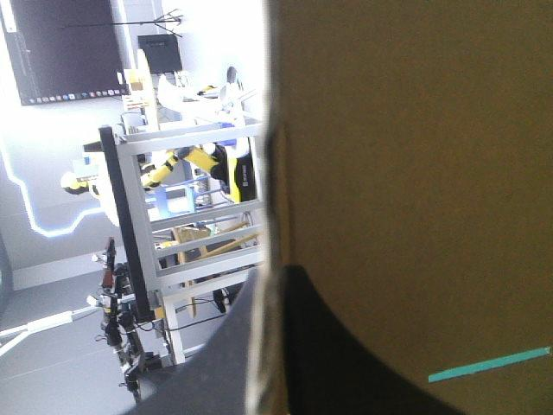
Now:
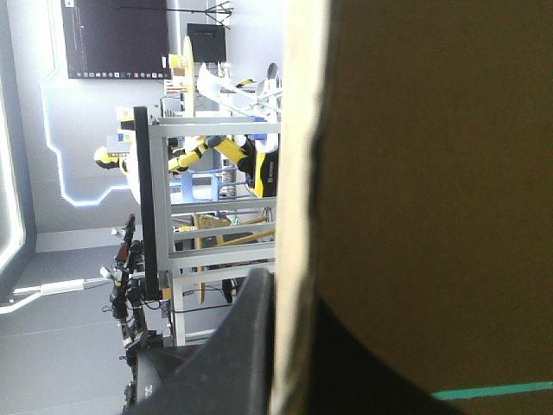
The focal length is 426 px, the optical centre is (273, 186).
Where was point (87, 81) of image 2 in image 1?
[42, 107]
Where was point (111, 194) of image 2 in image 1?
[84, 220]
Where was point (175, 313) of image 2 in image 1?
[171, 331]
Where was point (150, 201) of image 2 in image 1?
[129, 222]
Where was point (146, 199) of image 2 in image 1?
[124, 219]
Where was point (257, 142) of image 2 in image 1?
[228, 148]
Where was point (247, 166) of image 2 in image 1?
[220, 173]
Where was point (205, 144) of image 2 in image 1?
[174, 157]
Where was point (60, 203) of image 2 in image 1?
[31, 236]
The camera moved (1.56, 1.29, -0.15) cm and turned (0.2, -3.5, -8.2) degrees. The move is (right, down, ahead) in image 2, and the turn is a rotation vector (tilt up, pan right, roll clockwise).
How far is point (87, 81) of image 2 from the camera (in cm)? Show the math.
In image 1: (42, 107)
Lens distortion: small
Without the rotation = (42, 107) rotated by (-0.2, 3.5, 8.2) degrees = (88, 81)
Shift in x = 88 - 87 = 1 px, too small to triangulate
Depth: about 466.8 cm
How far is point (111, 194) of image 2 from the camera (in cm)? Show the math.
In image 1: (84, 220)
Lens distortion: small
Without the rotation = (84, 220) rotated by (-0.2, 3.5, 8.2) degrees = (111, 196)
Shift in y = 196 - 194 = 2 px, too small to triangulate
Depth: about 505.3 cm
